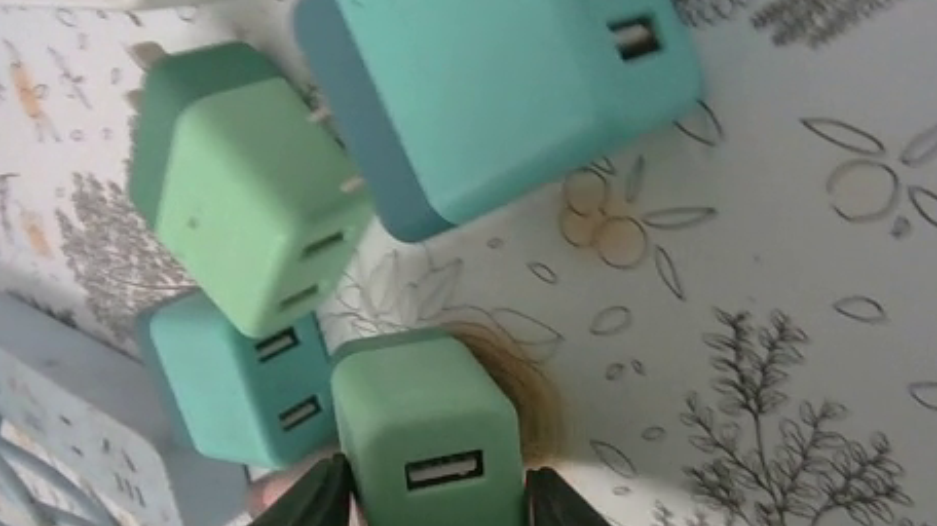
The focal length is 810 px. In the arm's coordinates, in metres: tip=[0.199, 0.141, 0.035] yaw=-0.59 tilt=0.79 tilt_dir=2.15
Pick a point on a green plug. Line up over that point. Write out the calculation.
Green plug: pixel (426, 512)
Going straight down, the gripper lands at: (436, 480)
Gap right in the image ≈ 0.008 m
Gap up in the image ≈ 0.004 m
Image right, in the arm's axes = (cos(yaw), sin(yaw)) = (cos(-0.59), sin(-0.59)) = (0.831, -0.556)
Image up, in the arm's axes = (-sin(yaw), cos(yaw)) = (0.556, 0.831)
Move = gap right * image right + gap up * image up = 0.008 * (0.831, -0.556) + 0.004 * (0.556, 0.831) = (0.009, -0.001) m
New position = tip + move = (0.199, 0.141) + (0.009, -0.001) = (0.208, 0.140) m
Length of the move = sqrt(0.009^2 + (-0.001)^2) = 0.009 m
Lined up before the move (within 0.02 m)? 0.009 < 0.02, so yes
